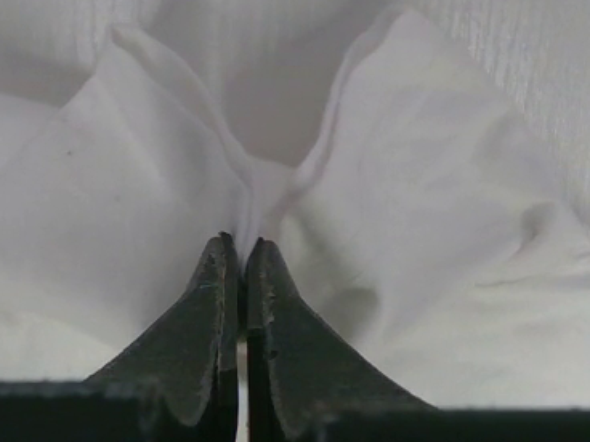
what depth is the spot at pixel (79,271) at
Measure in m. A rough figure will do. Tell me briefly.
Roughly 0.19m.
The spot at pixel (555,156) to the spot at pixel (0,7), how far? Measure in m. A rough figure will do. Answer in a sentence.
My estimate is 0.15m.
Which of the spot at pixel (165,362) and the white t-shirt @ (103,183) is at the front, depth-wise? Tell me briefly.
The spot at pixel (165,362), it seems.
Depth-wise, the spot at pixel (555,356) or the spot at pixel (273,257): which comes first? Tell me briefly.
the spot at pixel (273,257)
